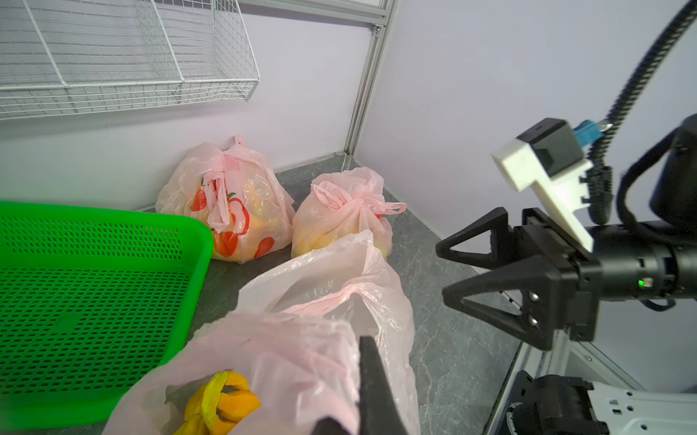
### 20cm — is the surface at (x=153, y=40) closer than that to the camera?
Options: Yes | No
No

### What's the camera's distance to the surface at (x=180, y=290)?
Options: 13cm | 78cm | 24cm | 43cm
43cm

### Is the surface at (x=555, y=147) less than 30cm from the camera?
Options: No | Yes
Yes

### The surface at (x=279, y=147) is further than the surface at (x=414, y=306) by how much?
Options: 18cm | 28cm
18cm

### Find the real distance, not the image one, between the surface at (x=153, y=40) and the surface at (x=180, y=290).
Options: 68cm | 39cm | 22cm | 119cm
39cm

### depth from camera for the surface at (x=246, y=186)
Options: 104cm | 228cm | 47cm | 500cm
47cm

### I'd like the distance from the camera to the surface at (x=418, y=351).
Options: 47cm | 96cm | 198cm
47cm

